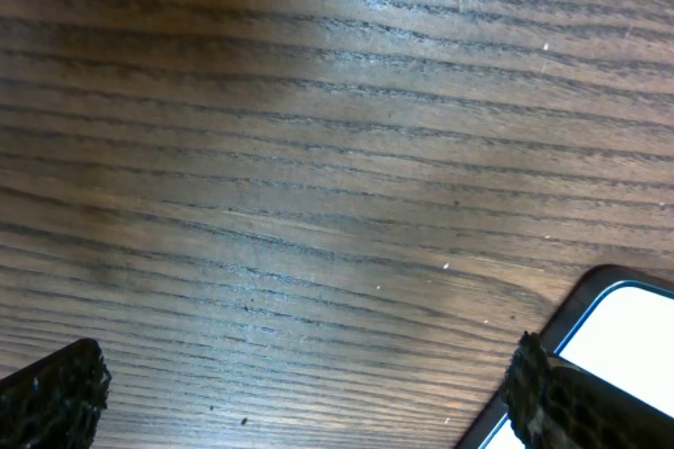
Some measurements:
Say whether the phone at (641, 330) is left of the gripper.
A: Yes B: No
B
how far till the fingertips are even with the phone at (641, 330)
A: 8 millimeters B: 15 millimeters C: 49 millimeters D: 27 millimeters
D
